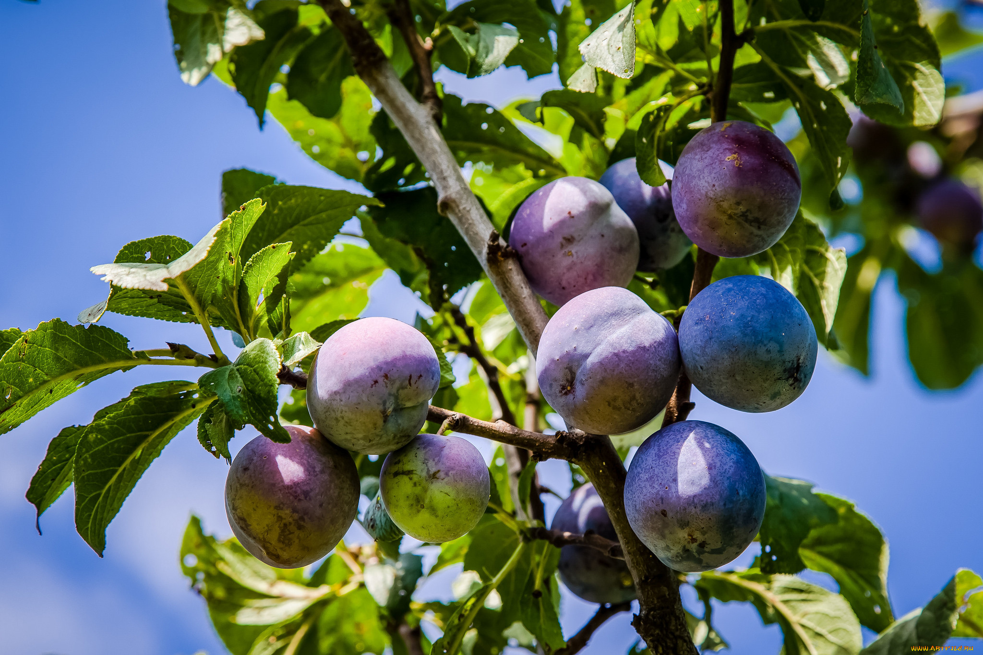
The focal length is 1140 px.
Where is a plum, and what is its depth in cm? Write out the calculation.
Pixel: (606, 362)
Opposite edges: (599, 432), (617, 287)
Apparent span = sqrt((617 - 599)^2 + (432 - 287)^2) = 146 px
True span ≈ 4.2 cm
Depth = focal length * true span / apparent span = 1140 * 4.2 / 146 = 32.8 cm
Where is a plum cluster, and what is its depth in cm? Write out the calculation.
Pixel: (575, 376)
Opposite edges: (246, 543), (796, 209)
Apparent span = sqrt((796 - 246)^2 + (543 - 209)^2) = 643 px
True span ≈ 18.7 cm
Depth = focal length * true span / apparent span = 1140 * 18.7 / 643 = 33.2 cm
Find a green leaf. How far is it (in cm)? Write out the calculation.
Pixel: (127, 451)
Opposite edges: (76, 527), (176, 382)
Apparent span = sqrt((176 - 76)^2 + (527 - 382)^2) = 176 px
True span ≈ 5.3 cm
Depth = focal length * true span / apparent span = 1140 * 5.3 / 176 = 34.3 cm
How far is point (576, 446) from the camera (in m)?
0.34
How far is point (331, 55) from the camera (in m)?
0.48
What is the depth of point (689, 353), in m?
0.33
